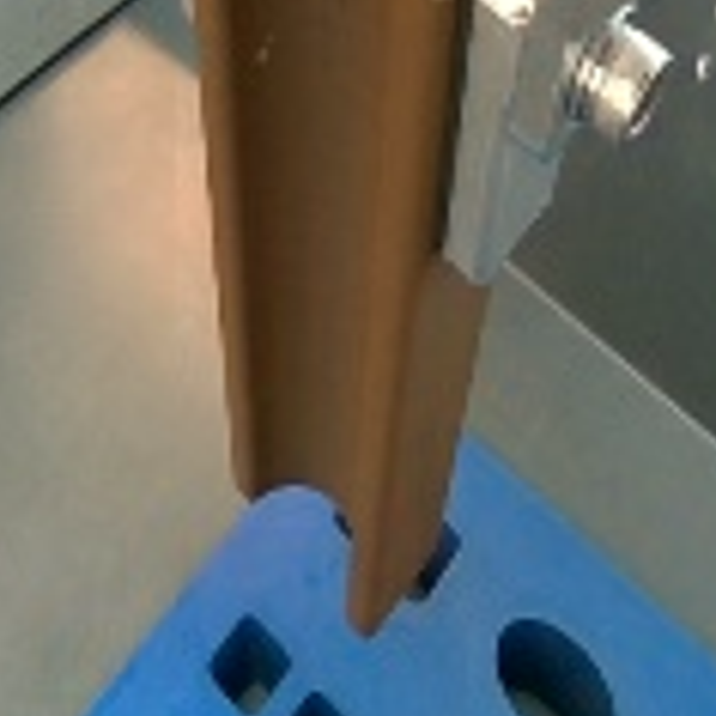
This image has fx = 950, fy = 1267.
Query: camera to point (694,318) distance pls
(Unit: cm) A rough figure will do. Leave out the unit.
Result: 42
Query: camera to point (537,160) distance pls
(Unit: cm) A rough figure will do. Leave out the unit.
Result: 12
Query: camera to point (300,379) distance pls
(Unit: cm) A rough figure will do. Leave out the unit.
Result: 20
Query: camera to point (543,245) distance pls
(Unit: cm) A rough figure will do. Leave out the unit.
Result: 47
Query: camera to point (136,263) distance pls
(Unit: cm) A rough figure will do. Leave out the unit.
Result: 48
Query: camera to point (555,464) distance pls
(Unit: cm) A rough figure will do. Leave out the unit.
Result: 44
